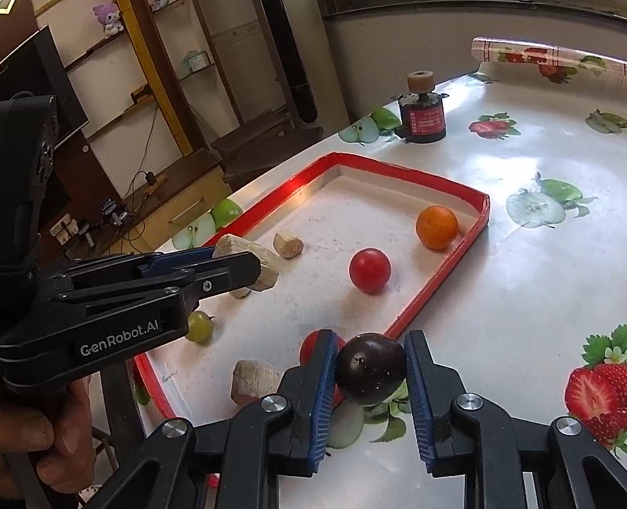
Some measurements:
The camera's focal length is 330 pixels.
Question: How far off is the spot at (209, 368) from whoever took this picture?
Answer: 0.8 feet

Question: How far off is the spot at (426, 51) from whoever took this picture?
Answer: 4.6 feet

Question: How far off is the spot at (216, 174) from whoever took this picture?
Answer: 5.8 feet

